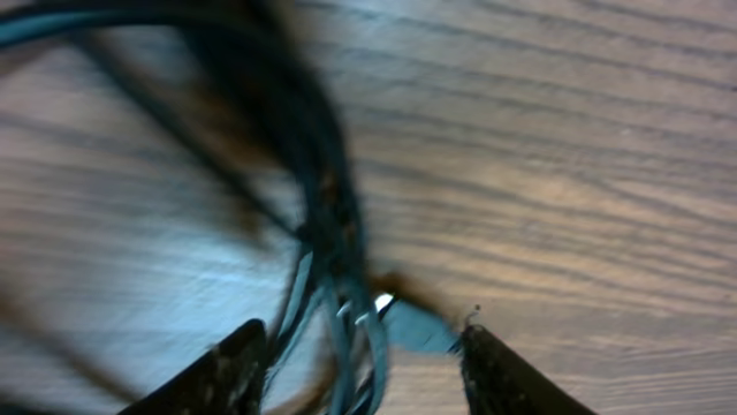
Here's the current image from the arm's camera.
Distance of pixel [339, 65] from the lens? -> approximately 0.094 m
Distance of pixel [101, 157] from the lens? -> approximately 0.091 m
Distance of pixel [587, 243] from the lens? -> approximately 0.137 m
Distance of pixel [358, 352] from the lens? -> approximately 0.131 m
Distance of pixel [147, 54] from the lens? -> approximately 0.084 m
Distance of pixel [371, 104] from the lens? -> approximately 0.100 m
